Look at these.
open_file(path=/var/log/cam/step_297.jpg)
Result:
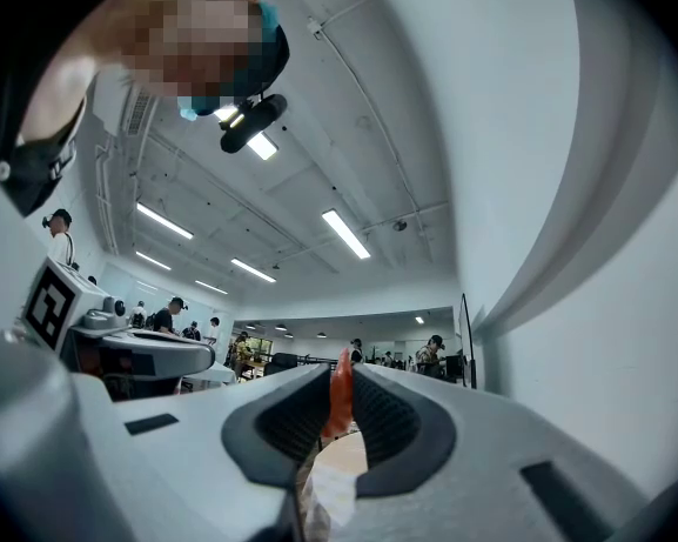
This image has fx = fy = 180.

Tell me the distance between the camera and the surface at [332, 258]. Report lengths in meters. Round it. 4.2 m
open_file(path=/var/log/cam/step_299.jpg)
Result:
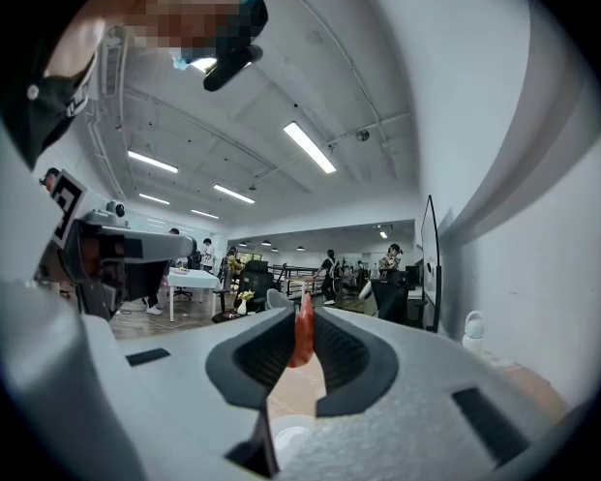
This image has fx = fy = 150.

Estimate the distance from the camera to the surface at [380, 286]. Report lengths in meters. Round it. 1.6 m
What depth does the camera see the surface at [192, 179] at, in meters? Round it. 4.2 m
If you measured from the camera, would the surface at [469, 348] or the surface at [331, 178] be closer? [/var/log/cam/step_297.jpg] the surface at [469, 348]
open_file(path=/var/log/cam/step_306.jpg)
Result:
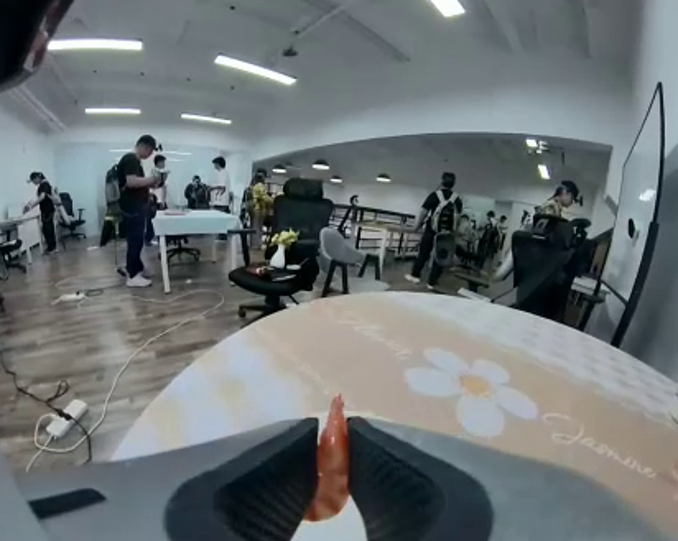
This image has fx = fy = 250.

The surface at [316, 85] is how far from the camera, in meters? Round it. 4.6 m
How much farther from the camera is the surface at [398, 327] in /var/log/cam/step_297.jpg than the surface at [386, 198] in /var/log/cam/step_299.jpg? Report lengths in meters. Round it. 2.7 m
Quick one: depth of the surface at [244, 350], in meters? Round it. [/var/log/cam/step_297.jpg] 3.9 m
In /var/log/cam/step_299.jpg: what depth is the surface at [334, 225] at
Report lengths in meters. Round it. 3.6 m
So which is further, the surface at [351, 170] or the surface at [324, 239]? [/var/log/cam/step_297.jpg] the surface at [324, 239]
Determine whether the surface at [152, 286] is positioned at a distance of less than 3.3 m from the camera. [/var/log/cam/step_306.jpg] yep
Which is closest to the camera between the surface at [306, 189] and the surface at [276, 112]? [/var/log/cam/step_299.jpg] the surface at [276, 112]
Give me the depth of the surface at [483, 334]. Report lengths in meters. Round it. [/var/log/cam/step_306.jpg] 0.4 m
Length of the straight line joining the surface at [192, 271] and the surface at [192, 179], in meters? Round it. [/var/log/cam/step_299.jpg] 3.6 m
